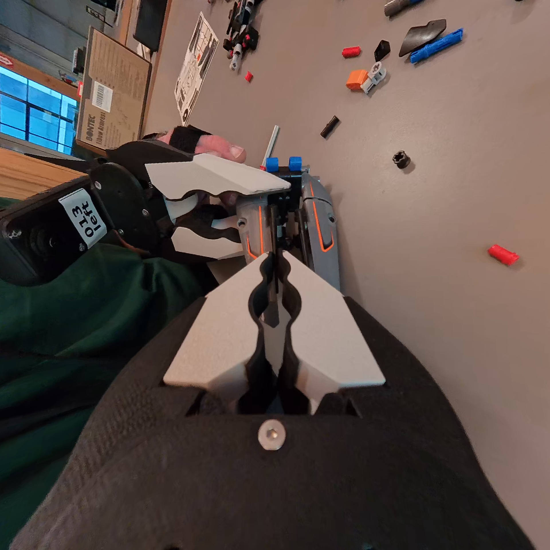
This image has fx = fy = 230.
Out of the sheet at column 196, row 68 and the point at column 393, row 510, which is closer in? Answer in a sentence.
Comparing the sheet at column 196, row 68 and the point at column 393, row 510, the smaller distance from the camera belongs to the point at column 393, row 510.
camera to the point at column 534, row 218 distance pls
In cm, please. Answer in a sentence.
In camera coordinates, the point at column 534, row 218 has a depth of 9.8 cm.
How far is the point at column 247, row 384 from where the picture was taken? In cm, please. Answer in a sentence.
From the viewpoint of this photo, the point at column 247, row 384 is 7.2 cm away.
